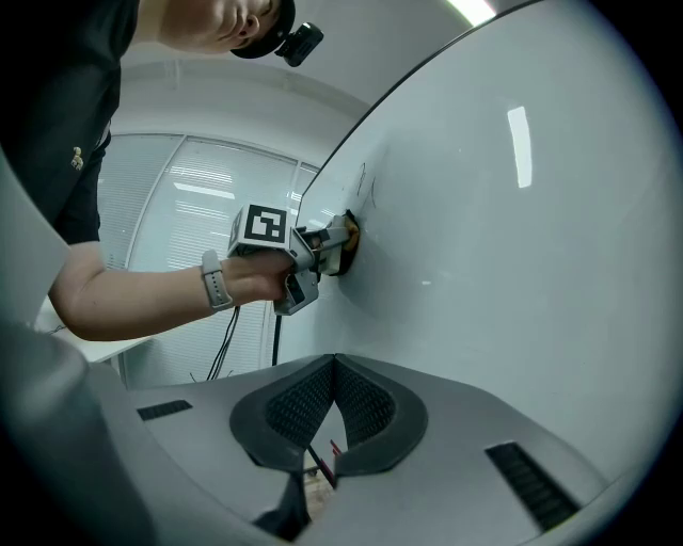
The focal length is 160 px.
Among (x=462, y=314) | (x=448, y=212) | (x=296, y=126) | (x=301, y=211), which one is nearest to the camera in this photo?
(x=462, y=314)

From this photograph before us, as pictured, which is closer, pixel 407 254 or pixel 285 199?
pixel 407 254

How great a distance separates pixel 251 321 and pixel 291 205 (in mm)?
928

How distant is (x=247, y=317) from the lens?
100.9 centimetres

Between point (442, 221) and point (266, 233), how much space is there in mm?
208

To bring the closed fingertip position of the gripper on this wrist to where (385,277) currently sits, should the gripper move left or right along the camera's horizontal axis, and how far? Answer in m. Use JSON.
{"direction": "right", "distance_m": 0.068}

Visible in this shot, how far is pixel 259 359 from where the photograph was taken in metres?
1.021

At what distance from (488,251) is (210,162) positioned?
1620mm

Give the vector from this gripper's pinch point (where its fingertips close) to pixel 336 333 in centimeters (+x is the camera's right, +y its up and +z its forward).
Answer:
(-0.1, -6.3, 18.5)

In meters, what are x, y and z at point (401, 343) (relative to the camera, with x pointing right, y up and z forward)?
(0.071, -0.084, 0.173)

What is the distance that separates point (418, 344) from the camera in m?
0.155

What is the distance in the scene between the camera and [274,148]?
110.0 cm

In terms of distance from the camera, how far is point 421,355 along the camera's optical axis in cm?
14.9

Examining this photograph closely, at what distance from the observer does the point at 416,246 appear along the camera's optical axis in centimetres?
18.1

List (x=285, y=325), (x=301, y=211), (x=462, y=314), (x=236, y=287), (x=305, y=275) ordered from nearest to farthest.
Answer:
(x=462, y=314)
(x=236, y=287)
(x=305, y=275)
(x=285, y=325)
(x=301, y=211)

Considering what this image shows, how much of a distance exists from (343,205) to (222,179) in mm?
1203

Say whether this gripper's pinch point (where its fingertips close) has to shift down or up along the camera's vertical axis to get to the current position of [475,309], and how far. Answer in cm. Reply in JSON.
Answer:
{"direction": "up", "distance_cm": 2.0}

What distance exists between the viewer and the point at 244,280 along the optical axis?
0.631 feet

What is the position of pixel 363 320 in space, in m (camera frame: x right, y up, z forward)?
(0.034, -0.074, 0.238)

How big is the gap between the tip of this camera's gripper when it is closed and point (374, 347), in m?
0.125

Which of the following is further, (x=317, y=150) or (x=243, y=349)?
(x=317, y=150)

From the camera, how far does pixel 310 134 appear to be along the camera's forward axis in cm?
126.3

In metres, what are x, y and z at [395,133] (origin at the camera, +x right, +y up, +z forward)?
(0.103, 0.262, 0.241)

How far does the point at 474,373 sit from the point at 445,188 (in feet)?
0.631

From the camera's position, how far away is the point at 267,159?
1.107m

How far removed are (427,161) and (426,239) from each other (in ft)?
0.377
